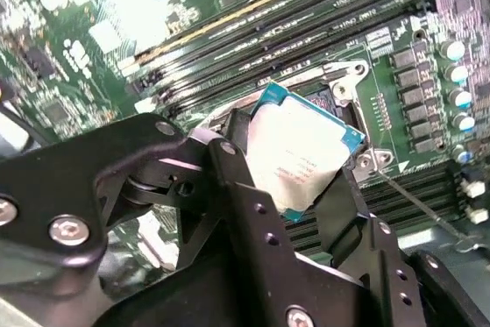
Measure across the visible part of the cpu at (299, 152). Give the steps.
True size ≈ 4.5 cm
Opposite edges: (252, 110), (330, 180)
Size in the image = √((330 - 252)² + (180 - 110)²) = 105 px
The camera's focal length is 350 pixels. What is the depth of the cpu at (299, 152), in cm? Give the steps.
Distance from the camera = focal length × true size / size in the image = 350 × 4.5 / 105 = 15.0 cm
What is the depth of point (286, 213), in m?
0.161
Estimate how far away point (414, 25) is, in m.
0.170
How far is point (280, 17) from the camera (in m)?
0.169
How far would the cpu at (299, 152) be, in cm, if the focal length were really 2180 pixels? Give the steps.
Distance from the camera = focal length × true size / size in the image = 2180 × 4.5 / 105 = 93.4 cm
